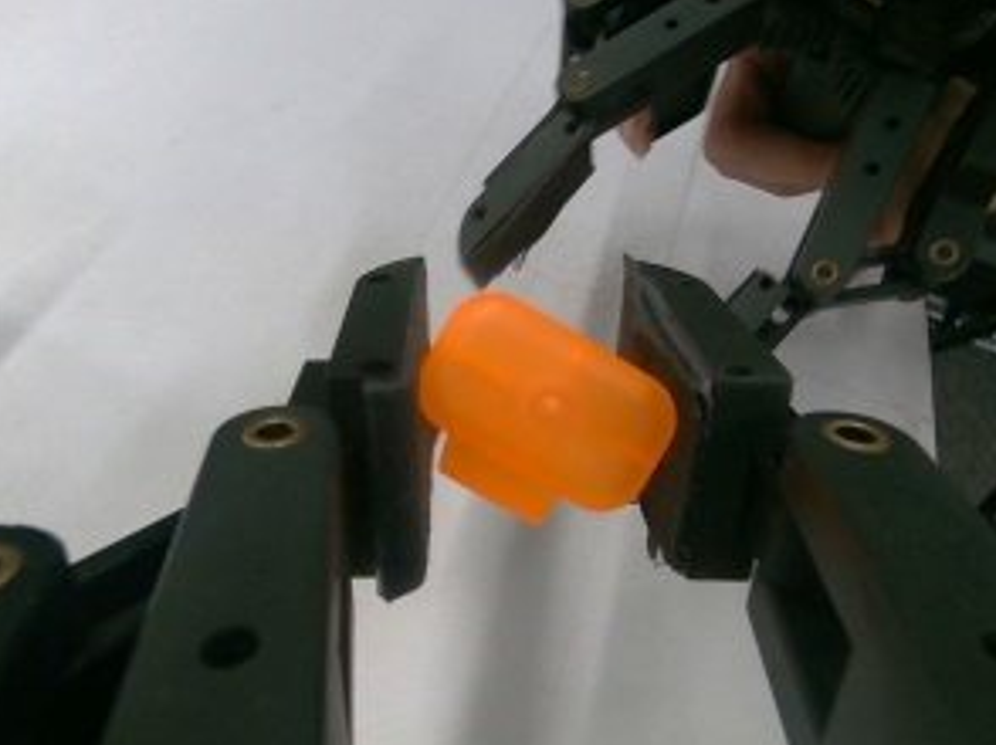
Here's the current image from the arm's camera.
At what distance from the camera does the orange marker appear?
Answer: 8.5 centimetres
How wide is the orange marker where the fingers would close on it?
Answer: 3.0 centimetres
